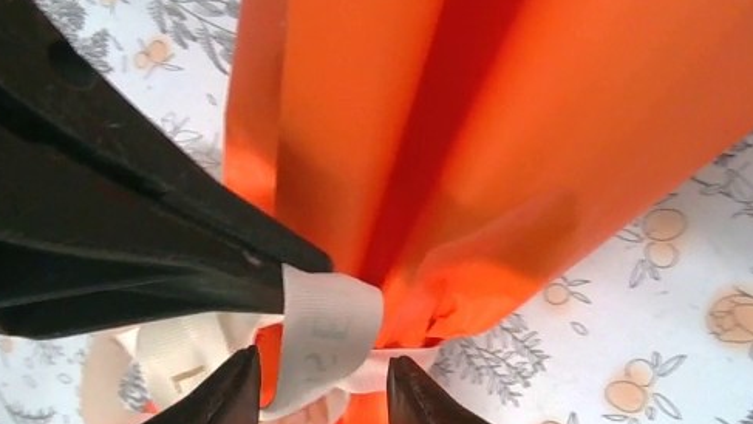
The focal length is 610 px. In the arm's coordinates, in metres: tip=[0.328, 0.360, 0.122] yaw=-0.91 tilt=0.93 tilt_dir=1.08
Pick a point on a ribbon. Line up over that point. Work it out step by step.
Ribbon: pixel (330, 330)
Where the gripper would land: (322, 366)
Offset right in the picture: about 0.005 m
Offset up in the picture: about 0.009 m
Picture right, in the arm's axes = (cos(yaw), sin(yaw)) = (cos(-0.91), sin(-0.91)) = (0.614, -0.790)
Picture up, in the arm's axes = (-sin(yaw), cos(yaw)) = (0.790, 0.614)
Move = offset right * picture right + offset up * picture up = 0.005 * (0.614, -0.790) + 0.009 * (0.790, 0.614) = (0.010, 0.002) m
Target = tip + move = (0.328, 0.360) + (0.010, 0.002) = (0.338, 0.362) m
Distance to move = sqrt(0.010^2 + 0.002^2) = 0.010 m
Lined up before the move (within 0.02 m)? 0.010 < 0.02, so yes
